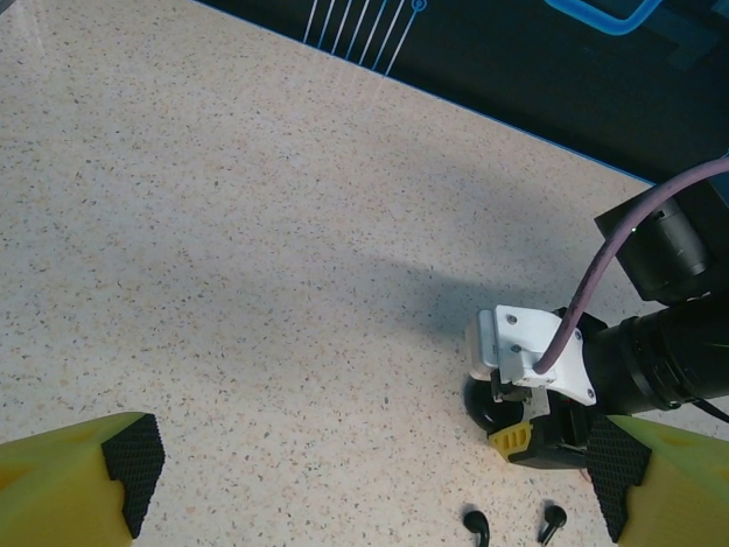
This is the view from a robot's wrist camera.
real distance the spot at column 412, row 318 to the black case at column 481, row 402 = 9.0 centimeters.
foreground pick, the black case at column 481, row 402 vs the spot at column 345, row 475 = The spot at column 345, row 475.
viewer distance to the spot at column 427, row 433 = 35.2 centimeters.
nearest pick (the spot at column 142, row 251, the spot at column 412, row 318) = The spot at column 142, row 251.
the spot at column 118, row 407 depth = 28.7 centimeters.
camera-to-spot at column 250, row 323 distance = 34.6 centimeters.
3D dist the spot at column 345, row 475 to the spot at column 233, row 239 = 20.3 centimeters.
